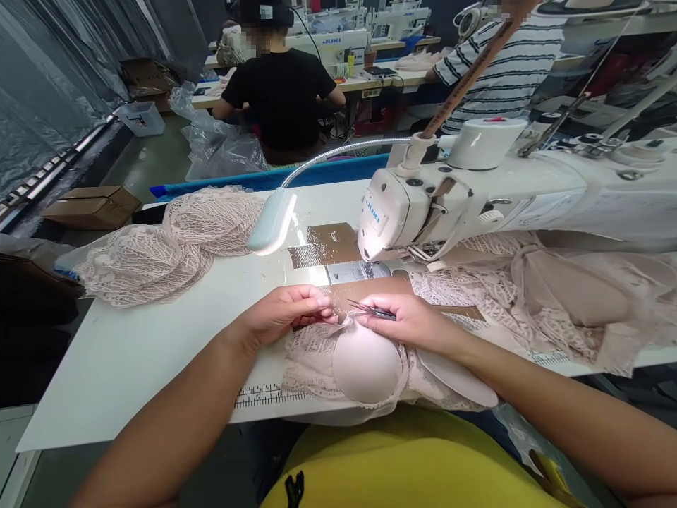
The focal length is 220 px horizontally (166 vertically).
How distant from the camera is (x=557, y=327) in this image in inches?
12.14

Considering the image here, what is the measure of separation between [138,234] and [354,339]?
1.250 feet

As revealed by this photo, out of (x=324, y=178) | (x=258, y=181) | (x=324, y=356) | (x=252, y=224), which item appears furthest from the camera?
(x=324, y=178)

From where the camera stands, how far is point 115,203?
1.337 metres

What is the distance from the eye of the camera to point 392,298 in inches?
10.58

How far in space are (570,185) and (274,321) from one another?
0.300m

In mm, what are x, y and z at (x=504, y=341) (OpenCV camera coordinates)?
(209, 148, 314)

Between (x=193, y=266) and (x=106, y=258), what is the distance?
0.440 feet

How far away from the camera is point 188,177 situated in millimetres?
1315

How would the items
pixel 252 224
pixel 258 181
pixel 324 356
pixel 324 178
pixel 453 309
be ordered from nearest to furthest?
pixel 324 356, pixel 453 309, pixel 252 224, pixel 258 181, pixel 324 178

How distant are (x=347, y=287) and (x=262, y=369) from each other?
0.612 feet

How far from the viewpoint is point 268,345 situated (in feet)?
0.931

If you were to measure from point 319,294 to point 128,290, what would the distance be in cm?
29.5

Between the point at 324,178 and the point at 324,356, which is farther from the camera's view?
the point at 324,178

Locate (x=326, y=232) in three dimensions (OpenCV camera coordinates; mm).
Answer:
(-25, -55, 427)

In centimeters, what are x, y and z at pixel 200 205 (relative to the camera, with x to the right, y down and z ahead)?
(-24.0, -11.1, 35.0)

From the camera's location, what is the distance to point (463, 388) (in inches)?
9.85

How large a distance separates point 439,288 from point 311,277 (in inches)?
7.77

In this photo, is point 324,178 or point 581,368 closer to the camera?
point 581,368

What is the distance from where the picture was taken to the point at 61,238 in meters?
1.313

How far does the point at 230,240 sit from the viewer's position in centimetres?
36.7

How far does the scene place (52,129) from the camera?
1.225 meters

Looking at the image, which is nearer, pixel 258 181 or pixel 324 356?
pixel 324 356
